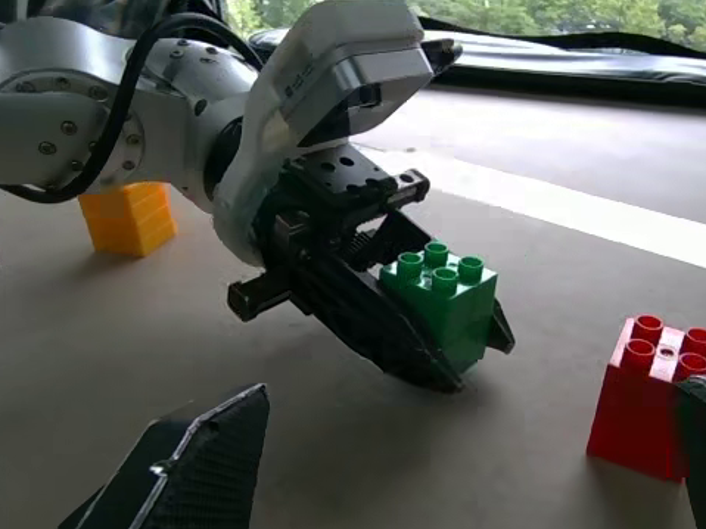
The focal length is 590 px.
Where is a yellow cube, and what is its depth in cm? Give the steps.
Location: (127, 217)
Edges: (89, 231), (171, 213)
Span in pixels = √((171 - 89)² + (231 - 213)²) = 84 px
Real span ≈ 4.2 cm
Distance from the camera = focal length × real span / span in pixels = 590 × 4.2 / 84 = 29.5 cm
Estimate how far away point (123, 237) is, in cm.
30.7
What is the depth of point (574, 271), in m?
0.300
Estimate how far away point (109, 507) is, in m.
0.063
